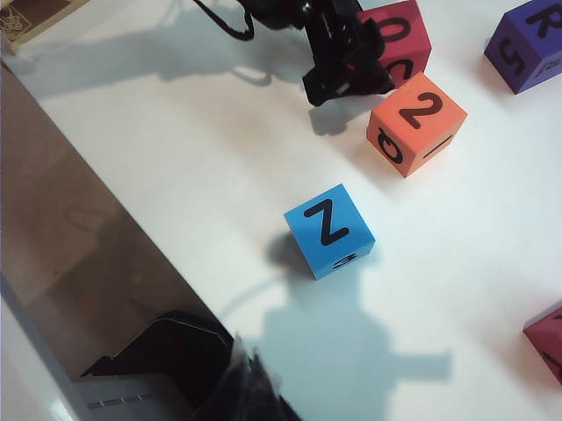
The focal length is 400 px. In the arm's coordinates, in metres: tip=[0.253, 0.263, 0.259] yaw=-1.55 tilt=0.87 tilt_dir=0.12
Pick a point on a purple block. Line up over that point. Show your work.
Purple block: pixel (523, 50)
Where the gripper would land: (309, 348)
Offset right in the picture: about 0.173 m
Offset up in the picture: about 0.230 m
Picture right, in the arm's axes = (cos(yaw), sin(yaw)) = (cos(-1.55), sin(-1.55)) = (0.021, -1.000)
Picture up, in the arm's axes = (-sin(yaw), cos(yaw)) = (1.000, 0.021)
Move = offset right * picture right + offset up * picture up = 0.173 * (0.021, -1.000) + 0.230 * (1.000, 0.021) = (0.234, -0.168) m
New position = tip + move = (0.253, 0.263) + (0.234, -0.168) = (0.487, 0.095) m
Length of the move = sqrt(0.234^2 + (-0.168)^2) = 0.288 m
Lined up before moving (within 0.02 m)? 0.288 >= 0.02, so no
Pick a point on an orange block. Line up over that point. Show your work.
Orange block: pixel (418, 120)
Where the gripper would land: (309, 348)
Offset right in the picture: about 0.085 m
Offset up in the picture: about 0.166 m
Picture right, in the arm's axes = (cos(yaw), sin(yaw)) = (cos(-1.55), sin(-1.55)) = (0.021, -1.000)
Picture up, in the arm's axes = (-sin(yaw), cos(yaw)) = (1.000, 0.021)
Move = offset right * picture right + offset up * picture up = 0.085 * (0.021, -1.000) + 0.166 * (1.000, 0.021) = (0.168, -0.082) m
New position = tip + move = (0.253, 0.263) + (0.168, -0.082) = (0.421, 0.181) m
Length of the move = sqrt(0.168^2 + (-0.082)^2) = 0.187 m
Lined up before moving (within 0.02 m)? 0.187 >= 0.02, so no
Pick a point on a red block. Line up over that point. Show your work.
Red block: pixel (405, 59)
Where the gripper would land: (309, 348)
Offset right in the picture: about 0.080 m
Offset up in the picture: about 0.224 m
Picture right, in the arm's axes = (cos(yaw), sin(yaw)) = (cos(-1.55), sin(-1.55)) = (0.021, -1.000)
Picture up, in the arm's axes = (-sin(yaw), cos(yaw)) = (1.000, 0.021)
Move = offset right * picture right + offset up * picture up = 0.080 * (0.021, -1.000) + 0.224 * (1.000, 0.021) = (0.226, -0.075) m
New position = tip + move = (0.253, 0.263) + (0.226, -0.075) = (0.479, 0.188) m
Length of the move = sqrt(0.226^2 + (-0.075)^2) = 0.238 m
Lined up before moving (within 0.02 m)? 0.238 >= 0.02, so no
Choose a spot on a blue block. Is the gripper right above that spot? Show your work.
Blue block: pixel (332, 234)
Where the gripper would land: (309, 348)
Offset right in the picture: about 0.020 m
Offset up in the picture: about 0.079 m
Picture right, in the arm's axes = (cos(yaw), sin(yaw)) = (cos(-1.55), sin(-1.55)) = (0.021, -1.000)
Picture up, in the arm's axes = (-sin(yaw), cos(yaw)) = (1.000, 0.021)
Move = offset right * picture right + offset up * picture up = 0.020 * (0.021, -1.000) + 0.079 * (1.000, 0.021) = (0.079, -0.018) m
New position = tip + move = (0.253, 0.263) + (0.079, -0.018) = (0.332, 0.245) m
Length of the move = sqrt(0.079^2 + (-0.018)^2) = 0.081 m
Lined up (within 0.02 m)? 0.081 >= 0.02, so no
